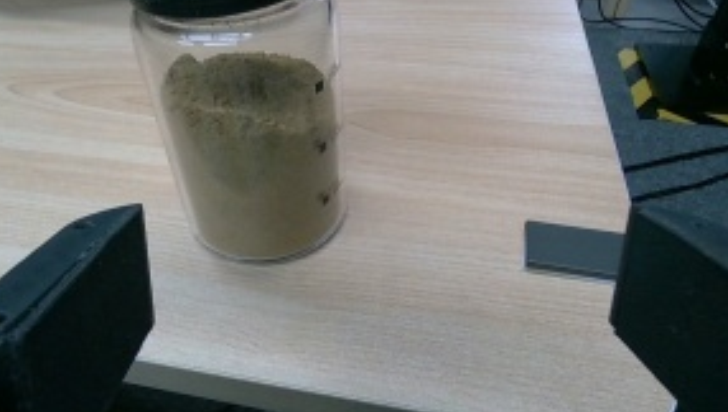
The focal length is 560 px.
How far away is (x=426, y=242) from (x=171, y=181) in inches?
5.34

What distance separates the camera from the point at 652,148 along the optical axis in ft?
4.50

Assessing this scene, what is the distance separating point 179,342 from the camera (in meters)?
0.22

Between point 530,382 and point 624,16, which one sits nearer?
point 530,382

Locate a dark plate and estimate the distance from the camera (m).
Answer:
(574, 247), 0.259 m

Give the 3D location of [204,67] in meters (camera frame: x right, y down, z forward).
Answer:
(-0.053, -0.046, 0.181)

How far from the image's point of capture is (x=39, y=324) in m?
0.06

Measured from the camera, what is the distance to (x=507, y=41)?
400 mm

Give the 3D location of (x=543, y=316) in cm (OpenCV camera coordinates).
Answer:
(7.4, 4.5, 23.3)

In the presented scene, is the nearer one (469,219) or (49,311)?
(49,311)

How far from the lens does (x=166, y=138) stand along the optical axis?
8.40 inches

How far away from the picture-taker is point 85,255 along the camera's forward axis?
76mm

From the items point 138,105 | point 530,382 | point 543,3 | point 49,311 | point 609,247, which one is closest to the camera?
point 49,311

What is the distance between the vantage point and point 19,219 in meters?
0.26

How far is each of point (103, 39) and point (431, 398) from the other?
0.34m

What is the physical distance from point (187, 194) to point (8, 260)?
0.308 feet

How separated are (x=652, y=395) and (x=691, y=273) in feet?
0.50

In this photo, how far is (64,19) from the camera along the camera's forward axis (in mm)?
417
